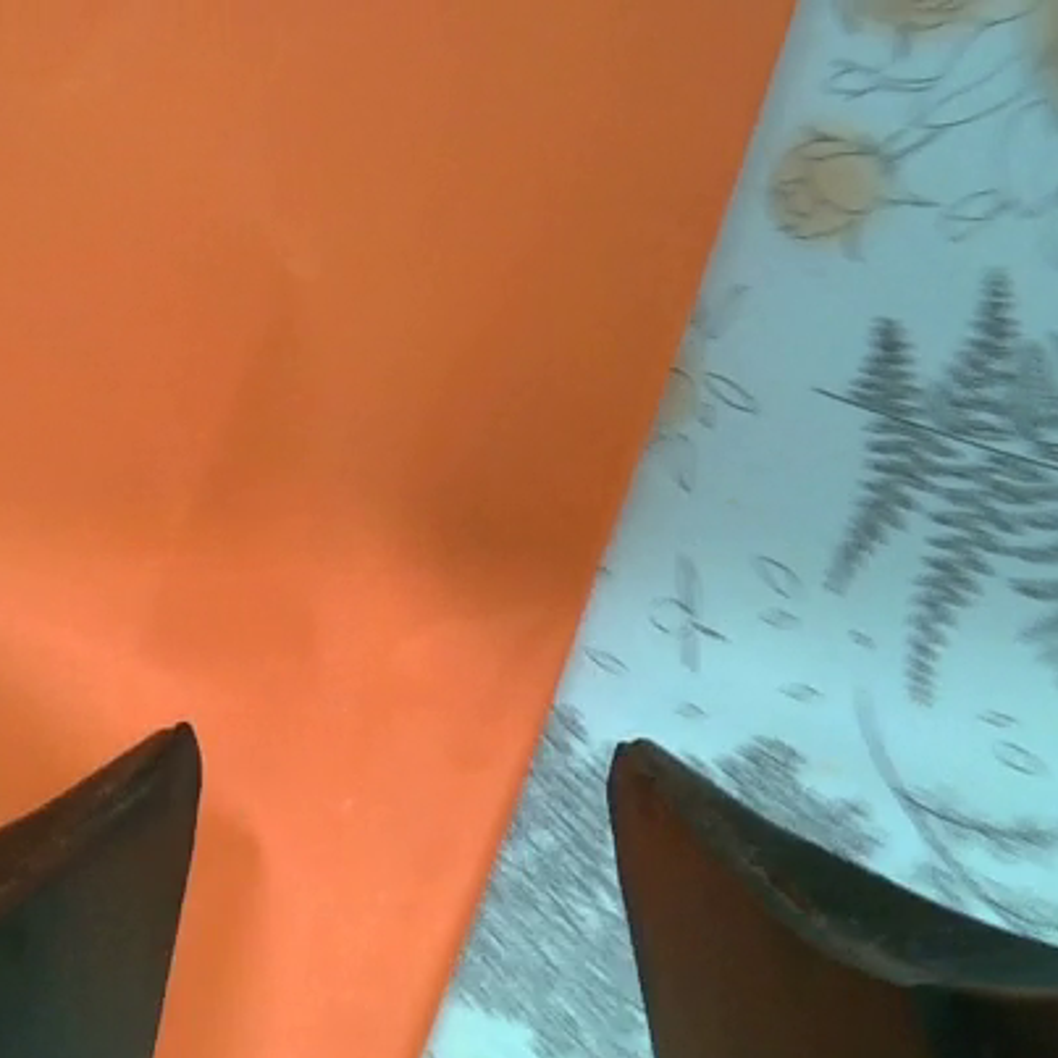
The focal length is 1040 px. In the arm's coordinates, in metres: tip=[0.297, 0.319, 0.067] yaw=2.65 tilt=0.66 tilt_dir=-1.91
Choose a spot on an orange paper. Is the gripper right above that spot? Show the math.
Orange paper: at (72, 374)
Going straight down, the gripper lands at: (438, 663)
Error right in the image ≈ -0.069 m
Error up in the image ≈ 0.055 m
Image right, in the arm's axes = (cos(yaw), sin(yaw)) = (cos(2.65), sin(2.65)) = (-0.882, 0.472)
Image up, in the arm's axes = (-sin(yaw), cos(yaw)) = (-0.472, -0.882)
Move = error right × image right + error up × image up = -0.069 × (-0.882, 0.472) + 0.055 × (-0.472, -0.882) = (0.035, -0.081) m
New position = tip + move = (0.297, 0.319) + (0.035, -0.081) = (0.332, 0.238) m
Distance to move = √(0.035² + (-0.081)²) = 0.088 m
Lined up (within 0.02 m)? 0.088 ≥ 0.02, so no
